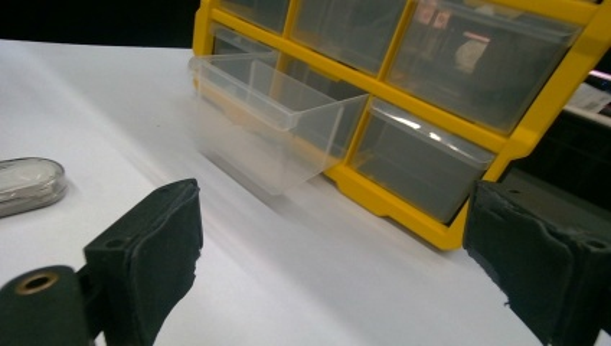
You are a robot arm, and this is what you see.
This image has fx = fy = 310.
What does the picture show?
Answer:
It shows a gripper's view of a yellow storage unit with clear drawers, one of them open, on a white surface.
Give the 3D distance separating the oval case located at 29,182 and the point at 49,59. In cm, please. Say it as you would aloud.
Answer:
thirty centimetres
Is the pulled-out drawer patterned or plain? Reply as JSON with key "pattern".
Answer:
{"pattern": "plain"}
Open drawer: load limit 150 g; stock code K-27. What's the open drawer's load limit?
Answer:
150 g
Estimate the distance between the camera and the point at 291,179. In cm, please. Say it as you would aloud.
Answer:
twenty-eight centimetres
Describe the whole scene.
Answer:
A yellow-framed organiser with see-through drawers stands on a white surface, with one lower drawer pulled out. A clear, rounded object lies at the left edge. Two dark gripper fingers reach in from the lower corners.
